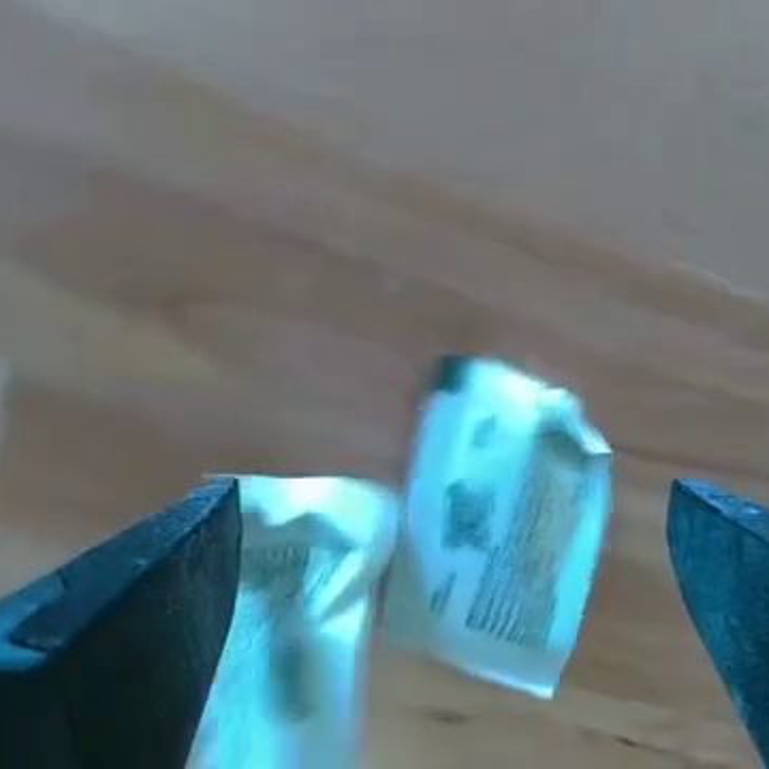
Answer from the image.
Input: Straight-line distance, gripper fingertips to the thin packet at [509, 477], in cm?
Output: 1.2 cm
